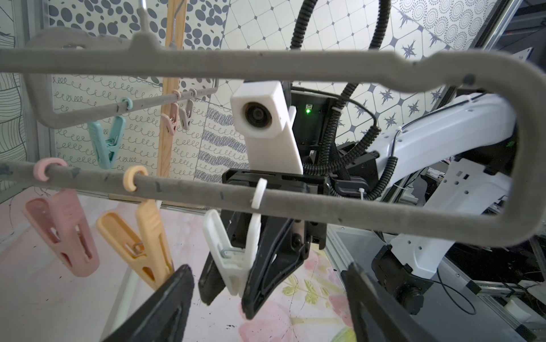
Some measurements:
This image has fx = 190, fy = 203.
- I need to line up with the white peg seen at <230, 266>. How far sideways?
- left by 0.02 m
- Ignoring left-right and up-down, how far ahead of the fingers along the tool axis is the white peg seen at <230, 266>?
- 0.01 m
